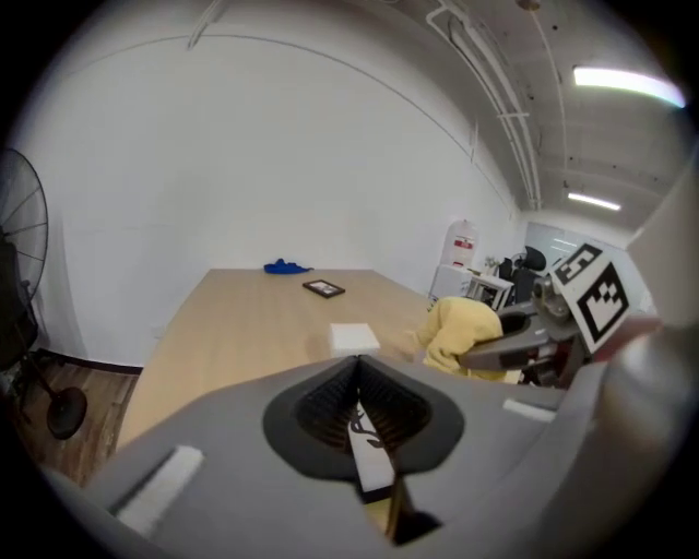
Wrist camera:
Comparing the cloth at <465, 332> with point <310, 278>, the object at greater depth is point <310, 278>.
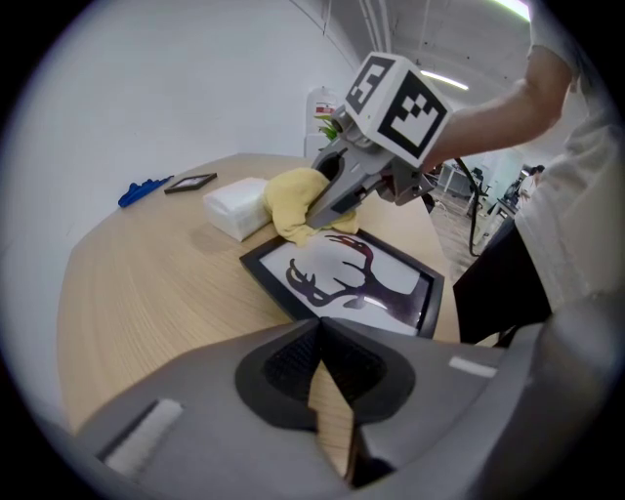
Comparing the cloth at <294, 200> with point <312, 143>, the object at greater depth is point <312, 143>.
